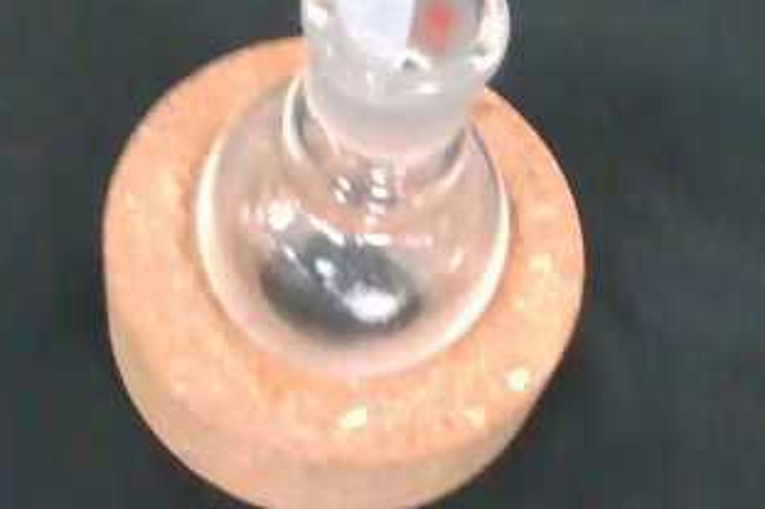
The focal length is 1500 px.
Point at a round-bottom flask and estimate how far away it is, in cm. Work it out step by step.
Pixel: (350, 193)
Opposite edges: (210, 156), (488, 156)
Apparent size = 488 - 210 = 278 px
Real size ≈ 4.3 cm
Distance from the camera = focal length * real size / apparent size = 1500 * 4.3 / 278 = 23.2 cm
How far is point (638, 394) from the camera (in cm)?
27.4
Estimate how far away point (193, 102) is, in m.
0.247
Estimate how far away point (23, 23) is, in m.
0.282
